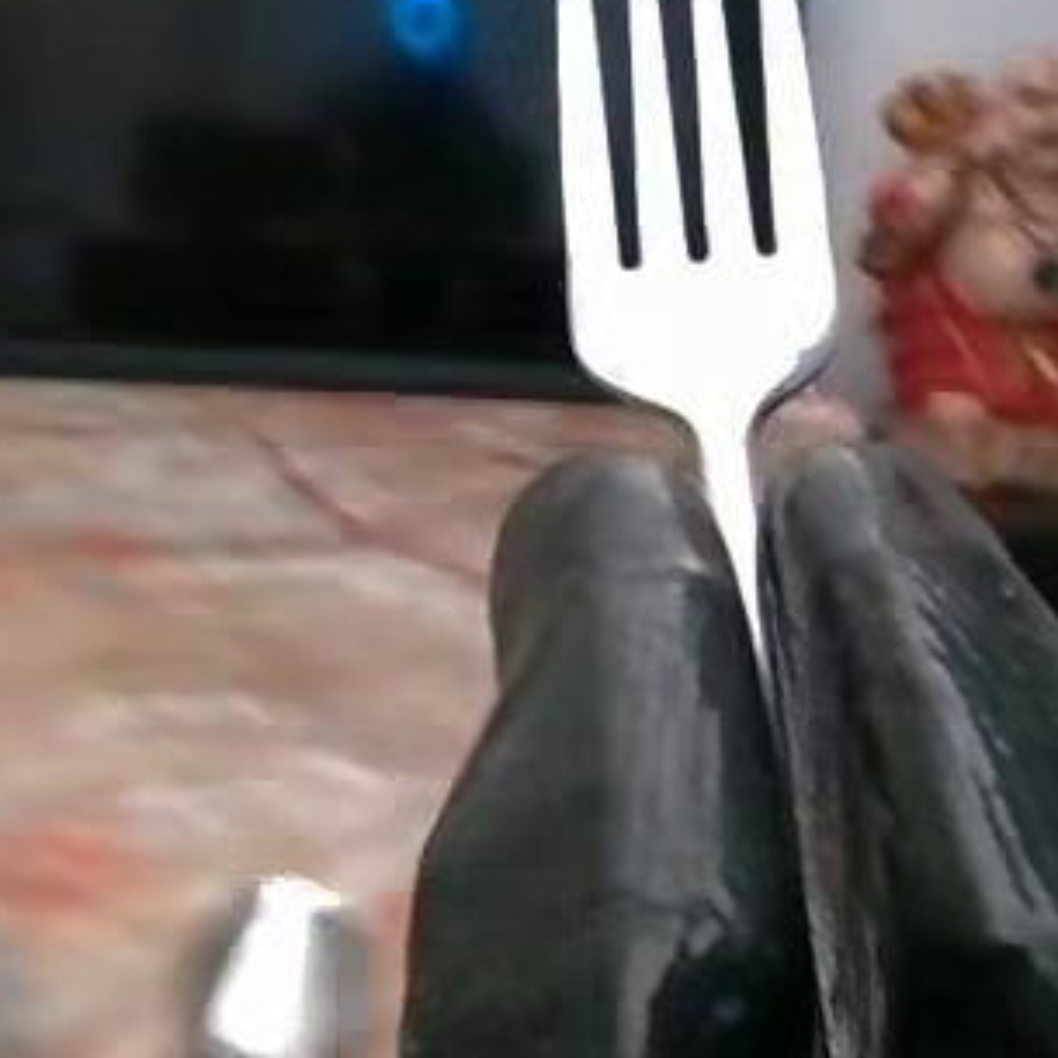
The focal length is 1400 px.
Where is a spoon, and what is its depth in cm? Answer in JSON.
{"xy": [272, 1000], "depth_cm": 28.9}
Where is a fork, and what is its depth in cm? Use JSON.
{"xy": [712, 334], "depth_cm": 11.4}
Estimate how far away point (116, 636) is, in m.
0.52
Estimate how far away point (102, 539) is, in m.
0.62
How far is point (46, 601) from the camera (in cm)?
54.5
